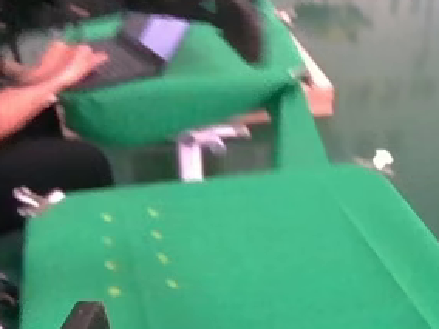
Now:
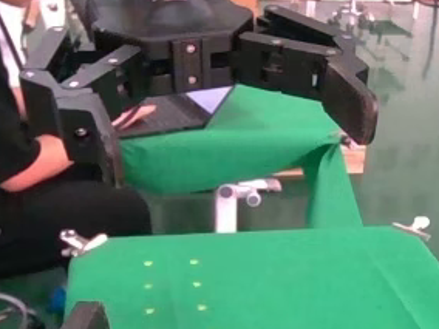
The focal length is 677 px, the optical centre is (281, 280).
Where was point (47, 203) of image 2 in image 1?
[4, 163]
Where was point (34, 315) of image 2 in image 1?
[5, 280]
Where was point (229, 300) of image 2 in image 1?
[191, 249]
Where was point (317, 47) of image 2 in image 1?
out of view
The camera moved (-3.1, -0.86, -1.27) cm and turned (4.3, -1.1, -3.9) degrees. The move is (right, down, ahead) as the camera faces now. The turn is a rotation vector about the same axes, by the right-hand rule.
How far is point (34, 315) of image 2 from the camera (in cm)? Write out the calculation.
Same point in image 1: (5, 280)
Lens distortion: small
With the camera's turn undone = (5, 280) rotated by (-4.3, 1.1, 3.9) degrees = (18, 312)
Disparity in x = 18 - 34 = -16 px
Pixels from centre = 18 - 281 = -263 px
Depth = (focal length * move right - pixels from centre * move ahead) / disparity = (677 * (-3.1) - (-263) * (-1.27)) / (-16) = (-2098.7 - 334.01) / (-16) = -2432.71 / (-16) = 152.0 cm
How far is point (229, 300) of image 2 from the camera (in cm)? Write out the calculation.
Same point in image 1: (191, 249)
Lens distortion: small
With the camera's turn undone = (191, 249) rotated by (-4.3, 1.1, 3.9) degrees = (205, 294)
Disparity in x = 205 - 229 = -24 px
Pixels from centre = 205 - 281 = -76 px
Depth = (focal length * move right - pixels from centre * move ahead) / disparity = (677 * (-3.1) - (-76) * (-1.27)) / (-24) = (-2098.7 - 96.52) / (-24) = -2195.22 / (-24) = 91.5 cm
